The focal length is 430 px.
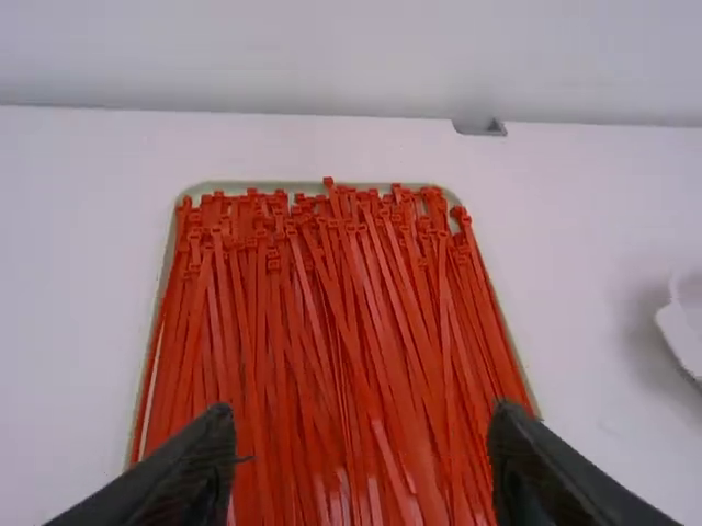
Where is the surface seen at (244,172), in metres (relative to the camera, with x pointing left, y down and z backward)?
(0.114, -0.093, -0.418)

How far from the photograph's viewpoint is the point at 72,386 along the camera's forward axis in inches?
10.64

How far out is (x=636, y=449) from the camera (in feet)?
0.960

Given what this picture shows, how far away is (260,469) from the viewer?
24.6 centimetres

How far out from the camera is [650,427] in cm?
30.4

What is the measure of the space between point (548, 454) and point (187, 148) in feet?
1.444

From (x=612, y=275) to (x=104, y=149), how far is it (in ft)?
1.631

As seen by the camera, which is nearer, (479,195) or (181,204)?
(181,204)

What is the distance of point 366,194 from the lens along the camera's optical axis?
1.335 feet

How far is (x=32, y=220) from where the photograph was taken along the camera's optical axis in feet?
1.140

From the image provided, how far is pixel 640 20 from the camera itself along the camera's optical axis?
0.481 m

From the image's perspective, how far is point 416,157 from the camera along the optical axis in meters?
0.468

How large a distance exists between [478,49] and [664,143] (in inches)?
11.12

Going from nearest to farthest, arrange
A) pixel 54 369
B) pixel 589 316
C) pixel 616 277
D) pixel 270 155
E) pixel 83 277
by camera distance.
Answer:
1. pixel 54 369
2. pixel 83 277
3. pixel 589 316
4. pixel 616 277
5. pixel 270 155

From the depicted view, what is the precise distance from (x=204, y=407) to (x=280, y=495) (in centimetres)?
7.2

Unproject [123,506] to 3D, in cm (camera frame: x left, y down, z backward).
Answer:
(3.1, 3.1, -5.5)

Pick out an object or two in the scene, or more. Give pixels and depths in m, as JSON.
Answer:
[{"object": "flat tray", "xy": [190, 192], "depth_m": 0.380}]

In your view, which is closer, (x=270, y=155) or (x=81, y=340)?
(x=81, y=340)
